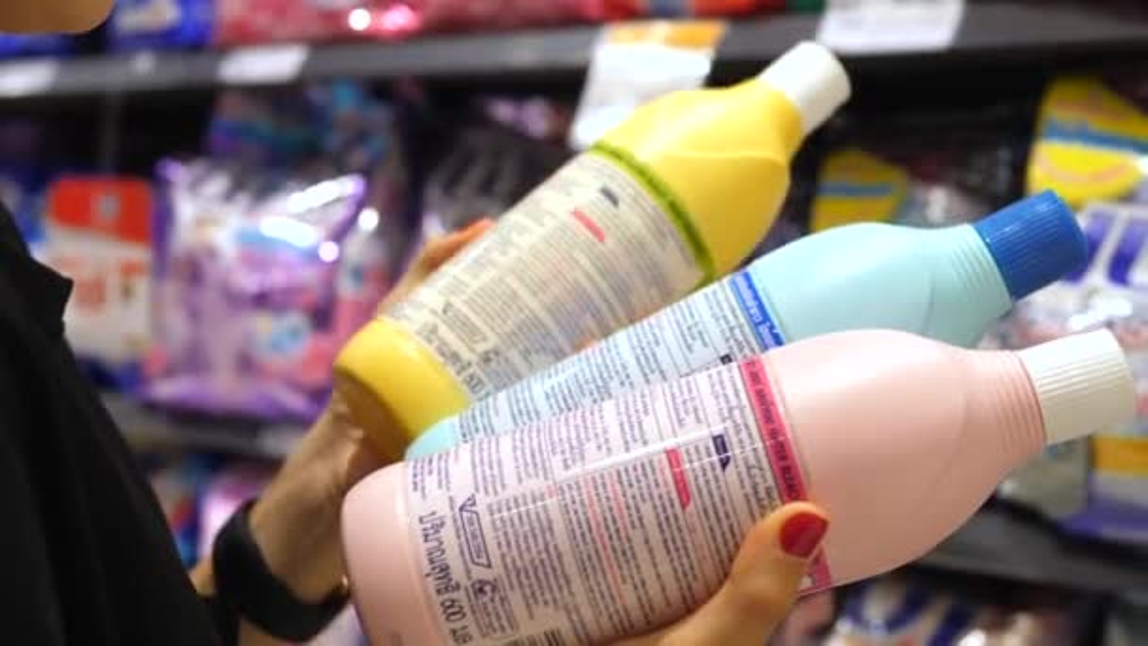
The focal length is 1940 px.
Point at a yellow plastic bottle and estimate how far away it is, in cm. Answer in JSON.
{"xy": [593, 248], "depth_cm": 68.8}
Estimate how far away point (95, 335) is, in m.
1.354
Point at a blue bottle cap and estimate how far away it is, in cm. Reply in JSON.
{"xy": [1033, 242], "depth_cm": 63.9}
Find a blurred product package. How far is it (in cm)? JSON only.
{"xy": [274, 254], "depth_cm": 126.1}
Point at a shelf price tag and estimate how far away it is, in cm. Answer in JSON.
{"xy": [641, 70], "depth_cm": 104.6}
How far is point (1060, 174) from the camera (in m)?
1.008
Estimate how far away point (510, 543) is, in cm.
60.1
